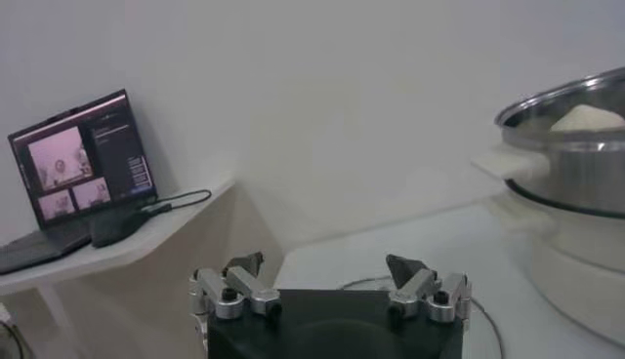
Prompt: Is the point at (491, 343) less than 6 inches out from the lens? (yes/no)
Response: No.

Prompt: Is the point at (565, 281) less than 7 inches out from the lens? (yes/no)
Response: No.

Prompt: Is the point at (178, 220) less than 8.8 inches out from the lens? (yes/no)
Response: No.

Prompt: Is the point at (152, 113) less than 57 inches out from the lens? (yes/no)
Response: Yes.

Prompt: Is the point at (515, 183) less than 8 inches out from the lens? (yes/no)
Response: No.

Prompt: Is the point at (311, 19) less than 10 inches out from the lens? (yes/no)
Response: No.

